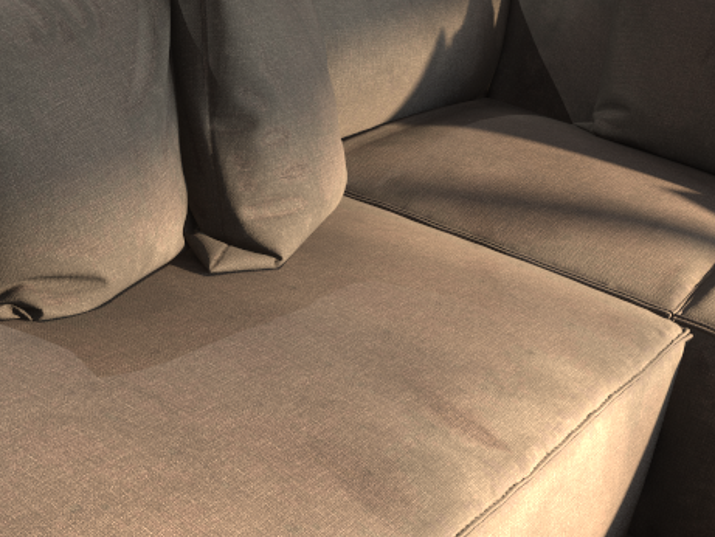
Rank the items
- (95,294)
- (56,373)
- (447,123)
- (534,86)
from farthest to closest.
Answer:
(534,86)
(447,123)
(95,294)
(56,373)

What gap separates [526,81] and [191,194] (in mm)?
1239

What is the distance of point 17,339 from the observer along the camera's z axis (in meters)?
1.41

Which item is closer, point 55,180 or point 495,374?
point 55,180

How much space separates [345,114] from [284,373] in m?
0.92

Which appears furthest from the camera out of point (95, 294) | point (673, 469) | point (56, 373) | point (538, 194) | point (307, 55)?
point (538, 194)

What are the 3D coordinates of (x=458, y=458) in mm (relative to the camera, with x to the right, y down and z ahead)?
(102, 193, 1386)

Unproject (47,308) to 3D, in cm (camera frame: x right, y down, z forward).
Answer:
(-33, 4, 145)

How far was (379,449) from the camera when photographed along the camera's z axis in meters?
1.35

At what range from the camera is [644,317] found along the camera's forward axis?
6.05 feet

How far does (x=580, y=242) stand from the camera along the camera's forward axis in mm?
2031

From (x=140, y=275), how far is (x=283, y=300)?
167mm

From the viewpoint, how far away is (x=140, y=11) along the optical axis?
5.17 feet

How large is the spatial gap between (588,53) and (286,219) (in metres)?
1.18

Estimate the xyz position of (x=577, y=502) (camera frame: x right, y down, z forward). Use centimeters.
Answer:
(25, 27, 158)

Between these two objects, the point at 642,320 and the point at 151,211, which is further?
the point at 642,320

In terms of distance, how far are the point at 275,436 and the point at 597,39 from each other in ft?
5.17

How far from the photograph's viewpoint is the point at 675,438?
1.90m

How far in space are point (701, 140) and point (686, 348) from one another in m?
0.64

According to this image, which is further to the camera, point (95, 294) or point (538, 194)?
point (538, 194)

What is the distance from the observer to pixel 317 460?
131 centimetres

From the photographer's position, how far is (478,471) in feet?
4.54

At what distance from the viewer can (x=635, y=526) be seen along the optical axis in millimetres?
1990
